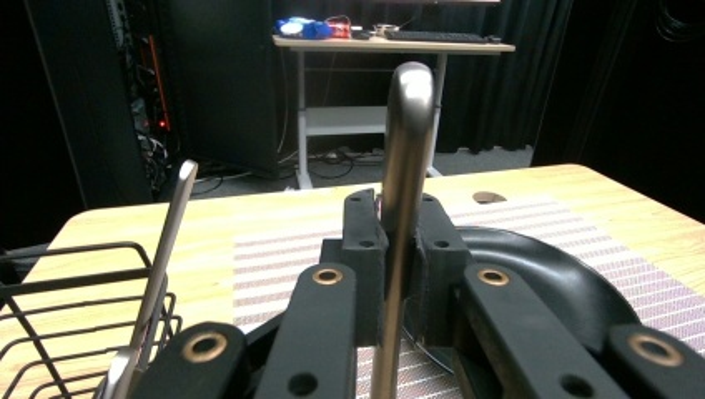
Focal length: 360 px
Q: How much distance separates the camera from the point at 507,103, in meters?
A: 2.270
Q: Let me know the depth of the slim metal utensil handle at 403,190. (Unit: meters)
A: 0.082
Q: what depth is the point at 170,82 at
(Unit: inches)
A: 65.7
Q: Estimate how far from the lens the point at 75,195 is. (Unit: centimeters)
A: 114.0
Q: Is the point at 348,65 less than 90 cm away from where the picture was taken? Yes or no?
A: No.
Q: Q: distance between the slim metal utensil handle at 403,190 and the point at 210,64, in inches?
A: 67.4
